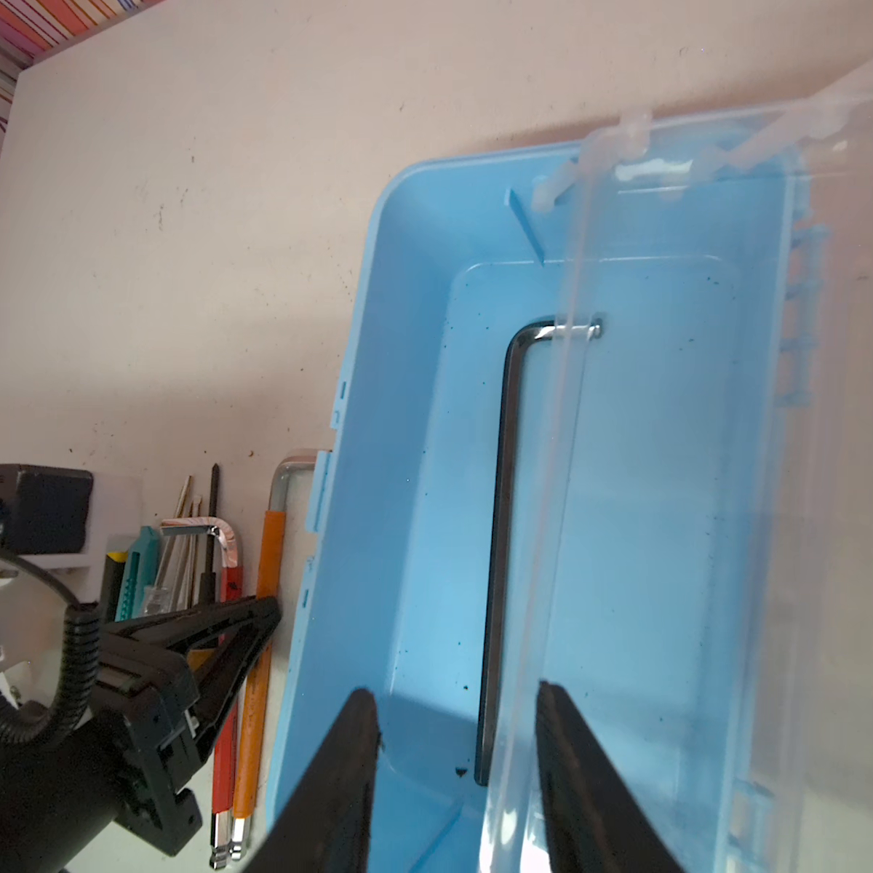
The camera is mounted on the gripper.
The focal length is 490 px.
The distance from the fingertips to the orange-sleeved hex key at pixel column 271, row 555 is 224 mm.
The side offset from the fingertips to the black hex key at pixel column 501, row 492 works out to 28 mm right.
Only counting the approach direction, the black hex key at pixel column 501, row 492 is forward of the fingertip plane by 136 mm.
